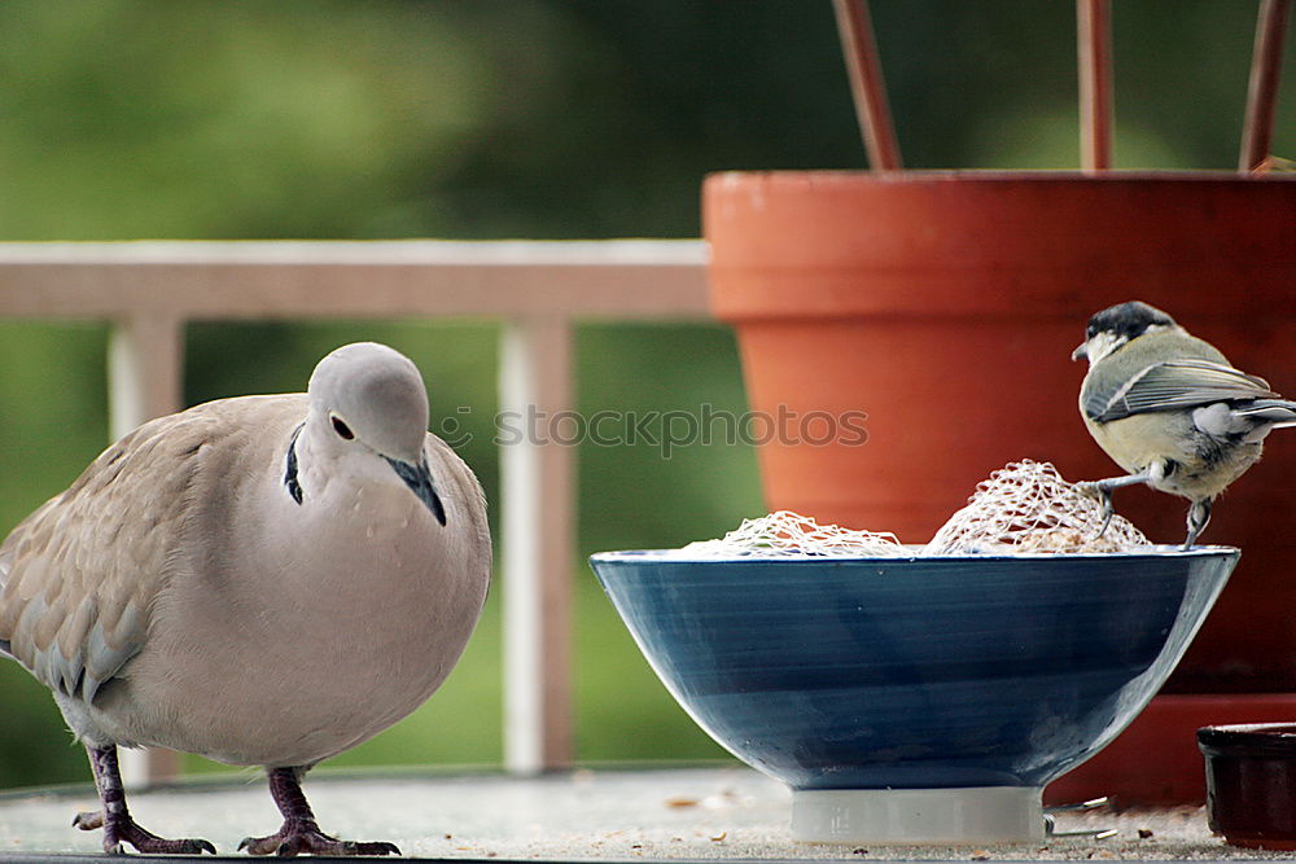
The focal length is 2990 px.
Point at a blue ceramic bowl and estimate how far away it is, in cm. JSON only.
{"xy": [913, 656], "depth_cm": 75.8}
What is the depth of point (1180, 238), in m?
0.87
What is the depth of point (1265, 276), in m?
0.88
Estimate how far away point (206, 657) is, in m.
0.78
